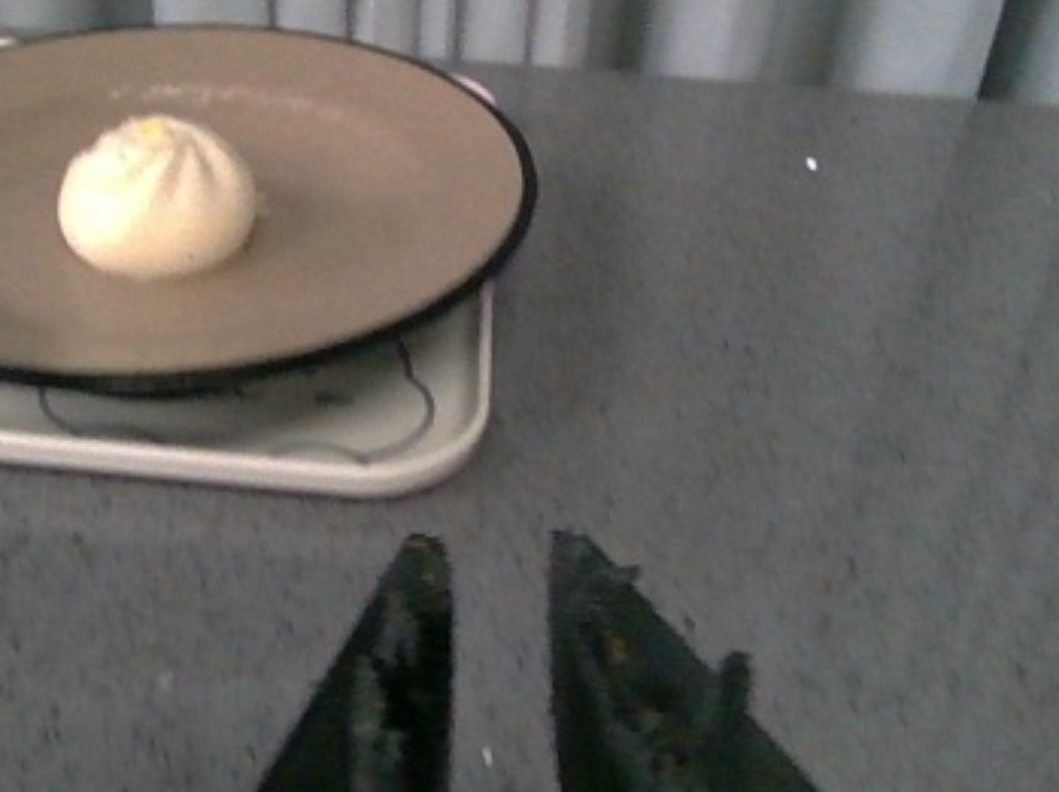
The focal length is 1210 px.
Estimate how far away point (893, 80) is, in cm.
58.4
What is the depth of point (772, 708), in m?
0.265
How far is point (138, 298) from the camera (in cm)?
37.4
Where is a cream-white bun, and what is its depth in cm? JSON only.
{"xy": [162, 198], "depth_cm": 35.1}
